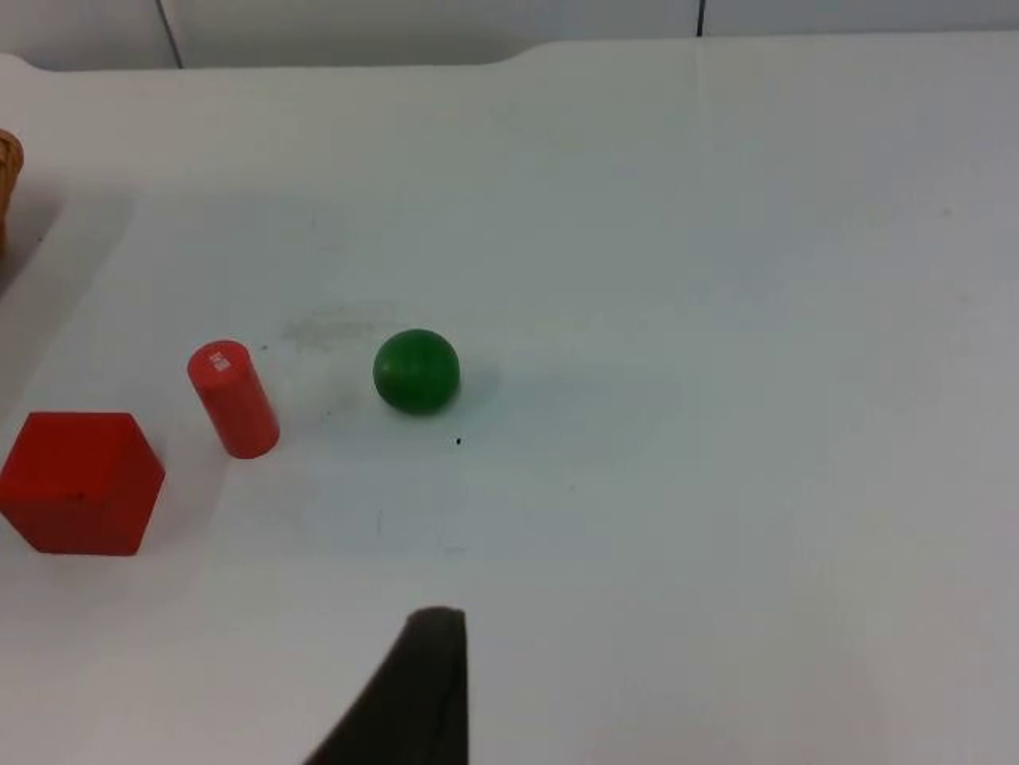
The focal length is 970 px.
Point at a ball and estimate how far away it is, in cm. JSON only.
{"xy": [419, 370], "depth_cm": 48.2}
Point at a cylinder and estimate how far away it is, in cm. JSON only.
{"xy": [234, 400], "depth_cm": 45.9}
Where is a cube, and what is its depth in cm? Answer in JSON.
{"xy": [78, 485], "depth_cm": 42.7}
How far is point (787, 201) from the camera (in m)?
0.603
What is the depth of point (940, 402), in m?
0.492
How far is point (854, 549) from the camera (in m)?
0.439
